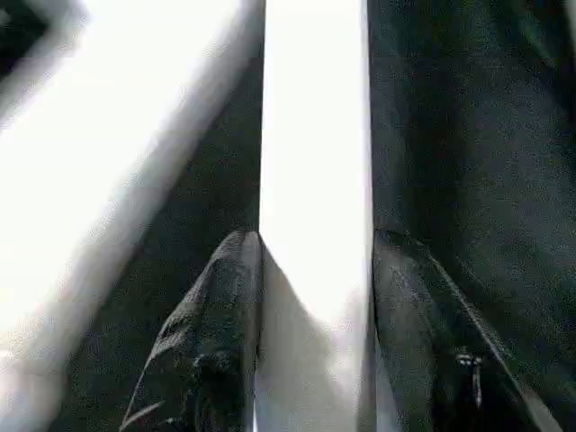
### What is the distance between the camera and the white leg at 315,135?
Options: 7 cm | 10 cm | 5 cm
10 cm

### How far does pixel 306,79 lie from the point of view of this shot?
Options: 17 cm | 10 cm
10 cm

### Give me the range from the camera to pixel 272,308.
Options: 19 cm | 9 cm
9 cm

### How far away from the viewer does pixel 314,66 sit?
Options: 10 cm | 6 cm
10 cm

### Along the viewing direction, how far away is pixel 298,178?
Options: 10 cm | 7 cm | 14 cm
10 cm

